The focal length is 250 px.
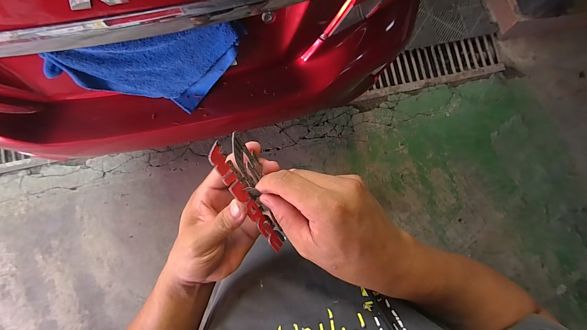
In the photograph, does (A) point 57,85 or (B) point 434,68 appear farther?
(B) point 434,68

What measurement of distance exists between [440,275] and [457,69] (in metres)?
1.890

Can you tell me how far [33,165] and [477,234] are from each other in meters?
2.578

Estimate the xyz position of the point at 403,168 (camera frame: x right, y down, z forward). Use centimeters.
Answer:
(63.8, 2.3, 144.9)

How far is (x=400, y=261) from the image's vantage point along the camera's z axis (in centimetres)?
21.5

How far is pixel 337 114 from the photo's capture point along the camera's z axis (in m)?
1.501

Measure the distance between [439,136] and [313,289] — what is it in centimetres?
154.9

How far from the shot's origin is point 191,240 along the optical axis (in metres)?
0.237

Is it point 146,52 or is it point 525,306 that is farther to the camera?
point 146,52

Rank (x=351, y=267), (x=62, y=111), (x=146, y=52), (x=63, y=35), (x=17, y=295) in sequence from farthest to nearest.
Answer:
1. (x=17, y=295)
2. (x=62, y=111)
3. (x=146, y=52)
4. (x=63, y=35)
5. (x=351, y=267)

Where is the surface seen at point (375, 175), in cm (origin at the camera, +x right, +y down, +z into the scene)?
(47.1, 6.0, 142.9)

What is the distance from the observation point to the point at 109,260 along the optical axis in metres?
1.327

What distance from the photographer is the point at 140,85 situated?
66.9cm

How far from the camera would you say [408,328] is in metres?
0.231

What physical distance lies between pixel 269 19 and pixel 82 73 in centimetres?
46.7

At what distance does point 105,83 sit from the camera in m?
0.639

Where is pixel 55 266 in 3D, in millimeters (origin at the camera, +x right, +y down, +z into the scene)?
(-1258, 537, 1324)

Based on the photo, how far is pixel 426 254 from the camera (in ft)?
0.788

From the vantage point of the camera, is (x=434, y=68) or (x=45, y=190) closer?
(x=45, y=190)

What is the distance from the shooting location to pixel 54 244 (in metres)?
1.325

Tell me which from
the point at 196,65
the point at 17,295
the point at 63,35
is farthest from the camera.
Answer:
the point at 17,295

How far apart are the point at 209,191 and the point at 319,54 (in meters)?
0.640

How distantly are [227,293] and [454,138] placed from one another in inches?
64.38
